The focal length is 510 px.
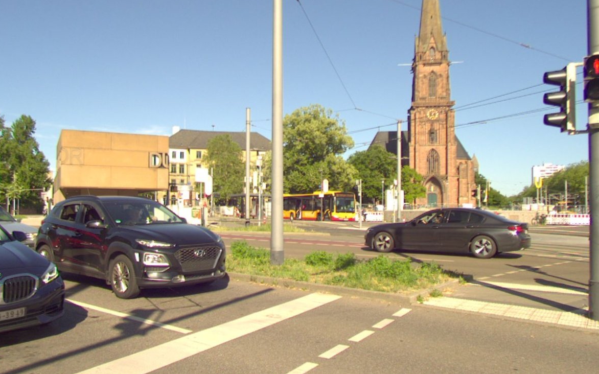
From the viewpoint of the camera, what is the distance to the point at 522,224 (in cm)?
1480

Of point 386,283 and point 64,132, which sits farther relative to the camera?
point 64,132

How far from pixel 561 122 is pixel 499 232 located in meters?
8.58

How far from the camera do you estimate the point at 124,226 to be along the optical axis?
776cm

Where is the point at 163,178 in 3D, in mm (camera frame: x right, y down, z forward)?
(-12231, -784, 44723)

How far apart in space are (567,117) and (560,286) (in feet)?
14.7

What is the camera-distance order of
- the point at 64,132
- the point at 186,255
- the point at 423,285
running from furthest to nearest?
the point at 64,132, the point at 423,285, the point at 186,255

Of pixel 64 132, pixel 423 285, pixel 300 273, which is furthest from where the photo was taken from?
pixel 64 132

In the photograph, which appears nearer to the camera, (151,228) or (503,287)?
(151,228)

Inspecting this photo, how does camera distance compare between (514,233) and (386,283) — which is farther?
(514,233)

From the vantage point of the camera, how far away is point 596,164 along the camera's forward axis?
21.8 feet

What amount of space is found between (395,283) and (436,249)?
7.63 metres

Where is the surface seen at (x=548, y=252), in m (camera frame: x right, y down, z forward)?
(8.02, 2.09, 17.49)

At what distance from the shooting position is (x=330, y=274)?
1013cm

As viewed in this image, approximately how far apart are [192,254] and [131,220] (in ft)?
7.34

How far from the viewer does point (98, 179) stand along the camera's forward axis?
42.0 m

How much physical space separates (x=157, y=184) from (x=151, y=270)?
127 ft

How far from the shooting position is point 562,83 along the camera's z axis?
278 inches

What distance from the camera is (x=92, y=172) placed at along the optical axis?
4182 cm

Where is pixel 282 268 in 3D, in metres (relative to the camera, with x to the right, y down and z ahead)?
(-0.39, 1.70, 10.95)

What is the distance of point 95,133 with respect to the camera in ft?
138

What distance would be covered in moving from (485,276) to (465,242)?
3.86 metres

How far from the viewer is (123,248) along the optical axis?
23.8 ft
